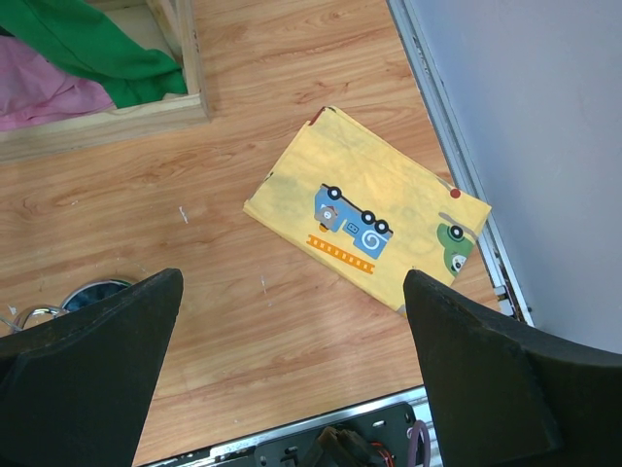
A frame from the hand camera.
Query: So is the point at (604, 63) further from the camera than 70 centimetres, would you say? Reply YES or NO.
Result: NO.
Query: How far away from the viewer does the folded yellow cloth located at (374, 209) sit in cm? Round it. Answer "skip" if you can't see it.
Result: 51
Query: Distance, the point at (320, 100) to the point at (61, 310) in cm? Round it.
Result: 45
